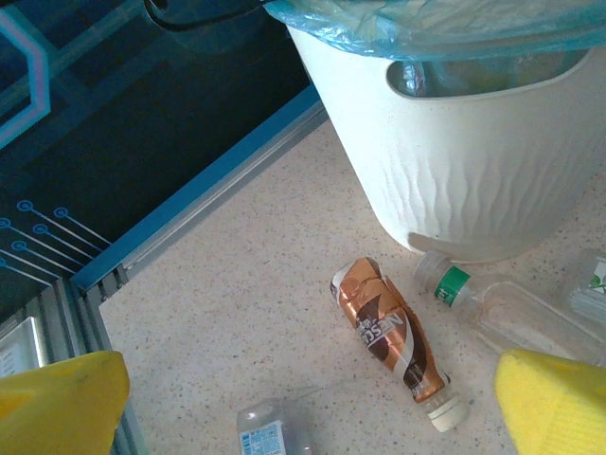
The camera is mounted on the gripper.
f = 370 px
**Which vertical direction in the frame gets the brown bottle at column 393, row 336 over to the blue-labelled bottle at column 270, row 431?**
down

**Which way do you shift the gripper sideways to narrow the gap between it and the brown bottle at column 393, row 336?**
right

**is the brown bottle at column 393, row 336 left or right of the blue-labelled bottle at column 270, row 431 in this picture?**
right

